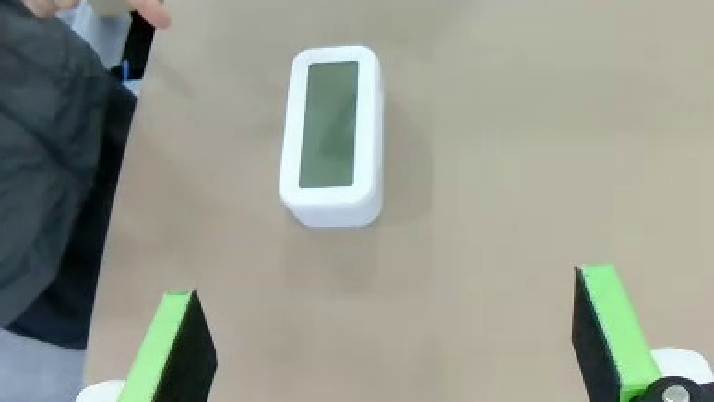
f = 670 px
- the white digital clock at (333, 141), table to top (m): 0.048
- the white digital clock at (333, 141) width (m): 0.073
